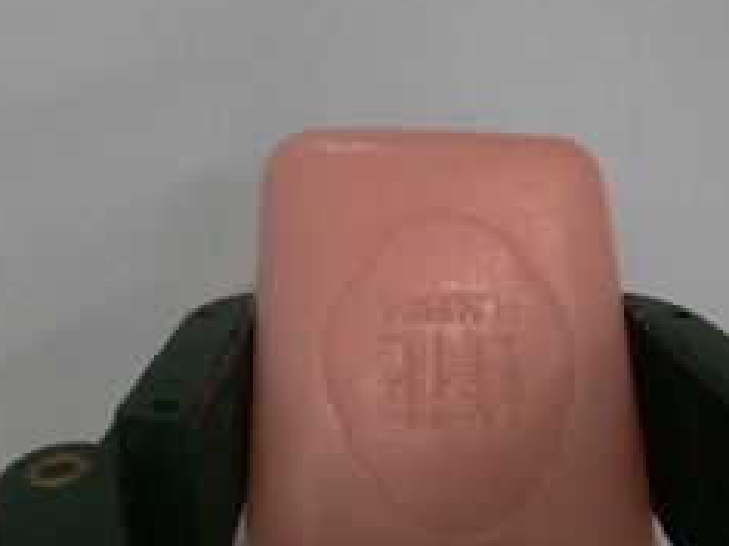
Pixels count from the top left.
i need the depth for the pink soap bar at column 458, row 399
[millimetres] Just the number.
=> 72
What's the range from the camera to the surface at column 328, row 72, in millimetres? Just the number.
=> 156
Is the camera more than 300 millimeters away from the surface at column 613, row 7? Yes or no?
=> No.
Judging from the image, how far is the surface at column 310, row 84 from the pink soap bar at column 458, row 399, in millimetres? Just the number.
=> 101
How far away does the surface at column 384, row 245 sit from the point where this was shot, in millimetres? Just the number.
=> 79
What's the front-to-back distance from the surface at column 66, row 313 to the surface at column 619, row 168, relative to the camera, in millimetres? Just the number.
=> 25
